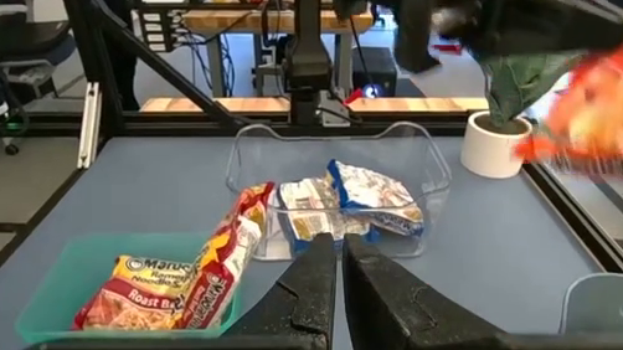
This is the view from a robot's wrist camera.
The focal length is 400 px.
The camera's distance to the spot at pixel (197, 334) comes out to three hundred twenty-five millimetres.
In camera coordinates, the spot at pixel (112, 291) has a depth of three hundred eighty-nine millimetres.
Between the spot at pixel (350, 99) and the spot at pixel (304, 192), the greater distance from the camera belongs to the spot at pixel (350, 99).
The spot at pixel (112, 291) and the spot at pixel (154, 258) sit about fifty-six millimetres from each other.
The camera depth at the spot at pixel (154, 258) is four hundred thirty-four millimetres.
